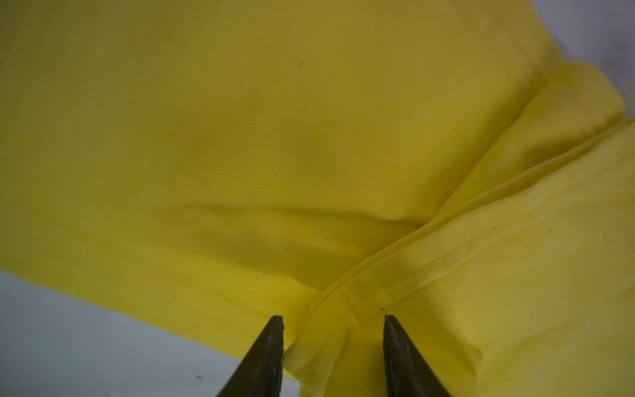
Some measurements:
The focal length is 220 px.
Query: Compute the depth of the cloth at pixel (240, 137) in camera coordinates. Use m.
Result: 0.092 m
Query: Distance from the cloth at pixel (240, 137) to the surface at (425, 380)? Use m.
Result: 0.100 m
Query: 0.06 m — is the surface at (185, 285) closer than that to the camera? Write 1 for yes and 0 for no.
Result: 0
